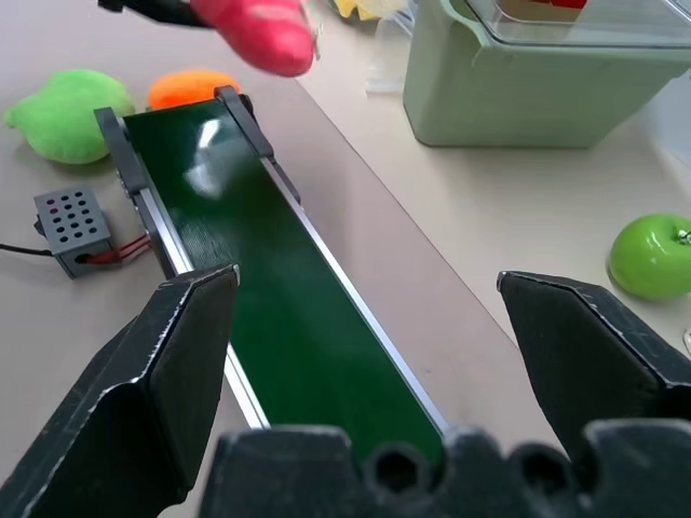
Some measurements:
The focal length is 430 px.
1. Work out how far the spot at pixel (230, 286) is from the camera's viewpoint.
9.7 centimeters.
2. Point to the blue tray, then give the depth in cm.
Not in the image.
3. I need the actual distance from the green belt at (206, 162) to the spot at pixel (17, 125), not the on-screen one.
16.5 centimeters.
